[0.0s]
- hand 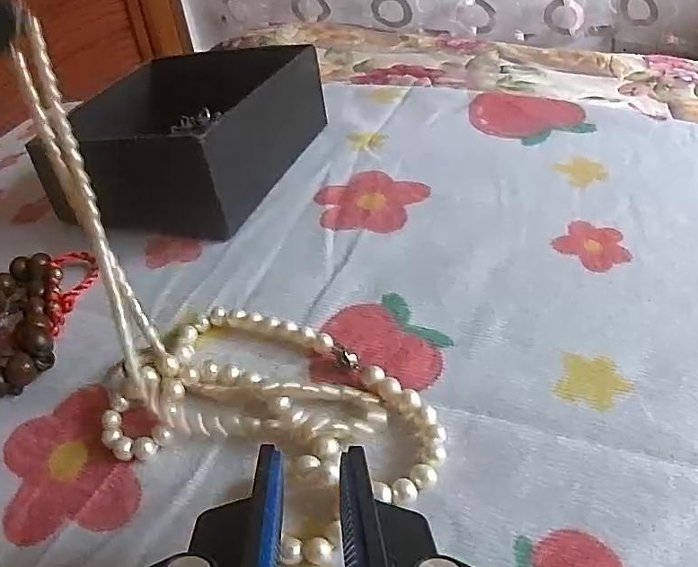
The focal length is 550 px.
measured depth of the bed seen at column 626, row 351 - 18.0 cm
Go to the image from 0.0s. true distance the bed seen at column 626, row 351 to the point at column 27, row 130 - 54.6 cm
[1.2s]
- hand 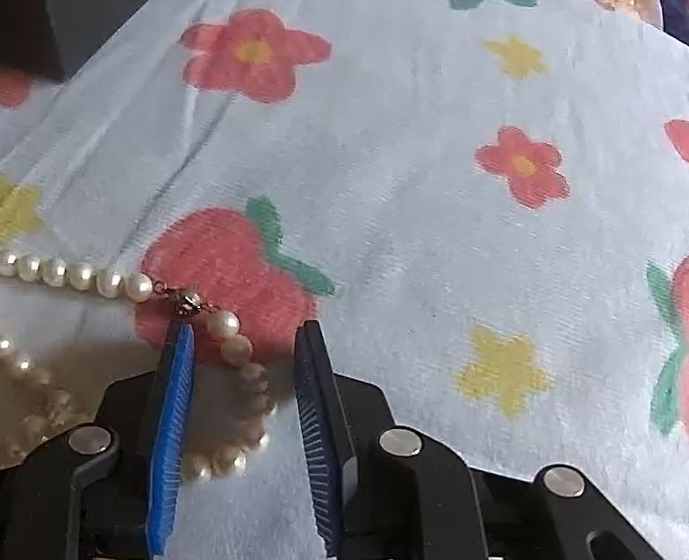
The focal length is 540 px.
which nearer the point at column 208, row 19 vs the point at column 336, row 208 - The point at column 336, row 208
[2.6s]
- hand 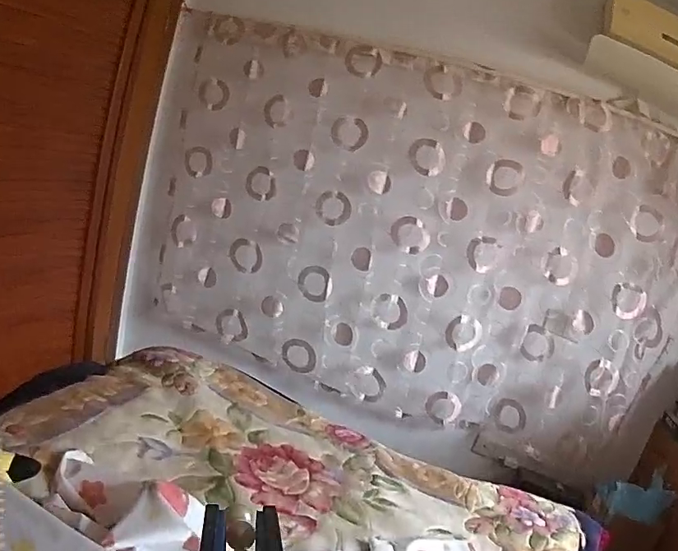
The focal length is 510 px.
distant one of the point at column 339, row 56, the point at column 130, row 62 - The point at column 339, row 56
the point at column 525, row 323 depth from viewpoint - 194.0 cm
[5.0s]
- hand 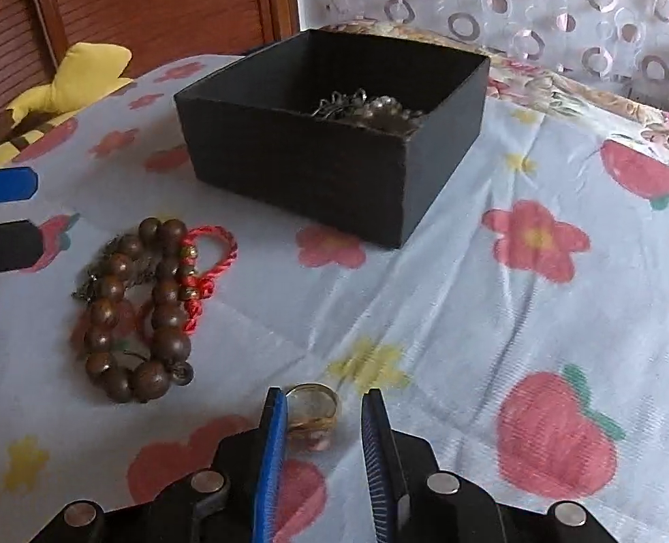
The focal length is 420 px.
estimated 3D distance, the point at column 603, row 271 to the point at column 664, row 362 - 5.3 cm
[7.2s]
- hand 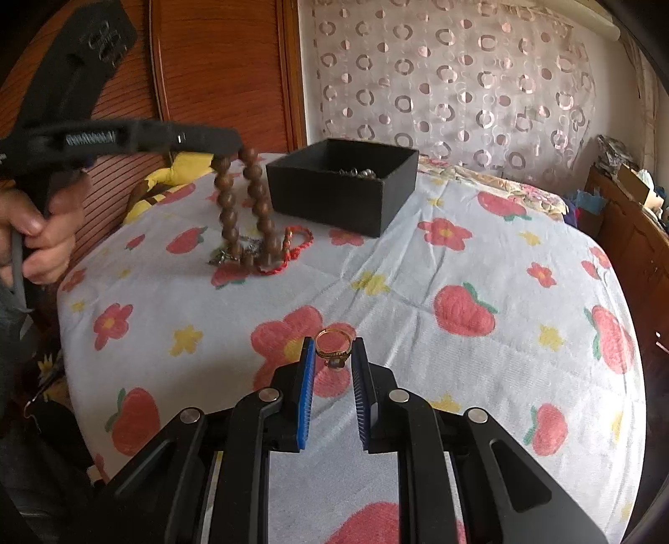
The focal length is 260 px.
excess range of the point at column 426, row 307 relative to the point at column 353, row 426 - 5.3 cm
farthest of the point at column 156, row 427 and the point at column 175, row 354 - The point at column 175, row 354
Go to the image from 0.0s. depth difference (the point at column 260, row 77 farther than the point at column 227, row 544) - 24.4 cm
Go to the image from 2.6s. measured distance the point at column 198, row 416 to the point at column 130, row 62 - 95.7 cm
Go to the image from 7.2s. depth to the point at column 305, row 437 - 7.0 cm
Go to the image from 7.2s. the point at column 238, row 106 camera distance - 87.4 cm
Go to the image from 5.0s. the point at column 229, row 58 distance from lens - 40.6 cm
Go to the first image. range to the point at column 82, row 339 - 22.0 cm
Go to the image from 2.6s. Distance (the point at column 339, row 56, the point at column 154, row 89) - 80.9 cm
